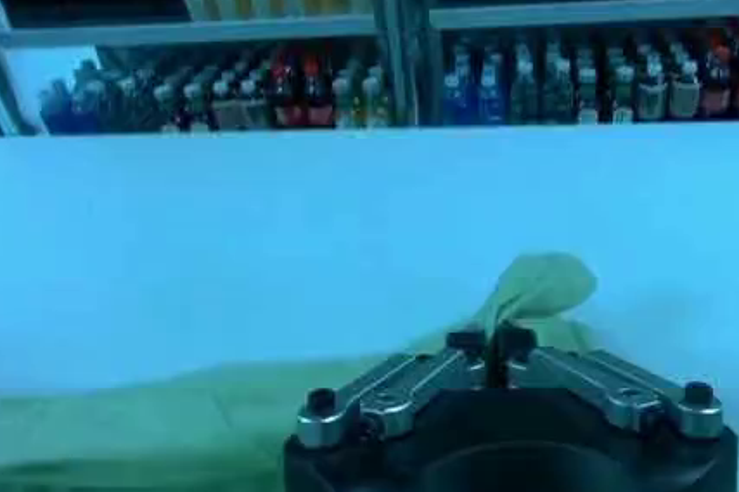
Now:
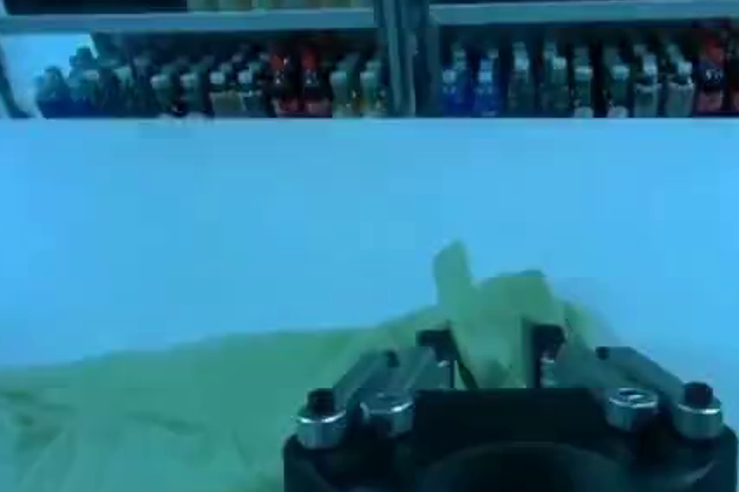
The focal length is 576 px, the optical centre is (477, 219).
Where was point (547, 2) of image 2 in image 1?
[549, 3]
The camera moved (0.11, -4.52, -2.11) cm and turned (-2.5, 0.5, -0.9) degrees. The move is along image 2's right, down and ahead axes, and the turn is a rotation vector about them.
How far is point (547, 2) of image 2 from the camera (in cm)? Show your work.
In image 1: (549, 3)
Lens distortion: small
With the camera's turn undone = (549, 3) rotated by (2.5, -0.5, 0.9) degrees = (549, -25)
Disparity in y = -25 - 2 = -27 px
Pixels from centre = -25 - 219 = -244 px
Depth = (focal length * move down - pixels from centre * move ahead) / disparity = (576 * (-4.52) - (-244) * (-2.11)) / (-27) = (-2603.52 - 514.84) / (-27) = -3118.36 / (-27) = 115.5 cm
